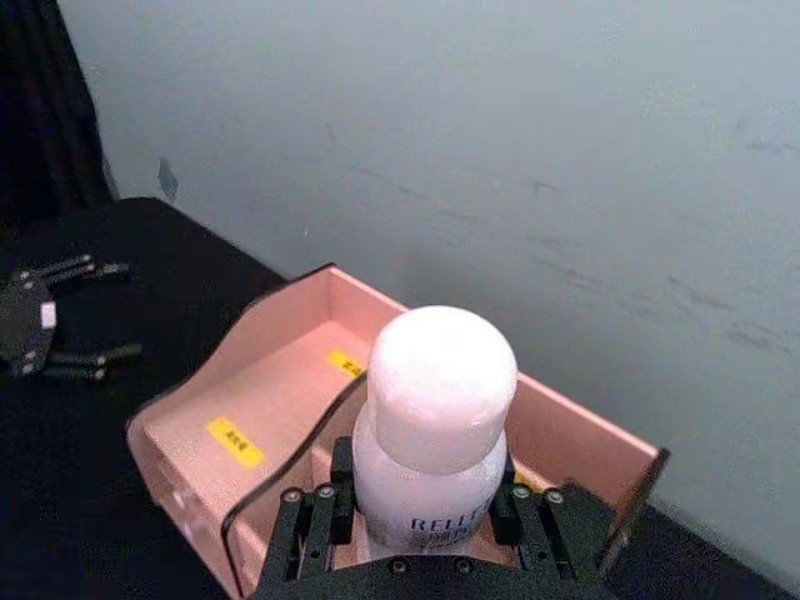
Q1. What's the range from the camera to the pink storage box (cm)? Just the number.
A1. 34.6

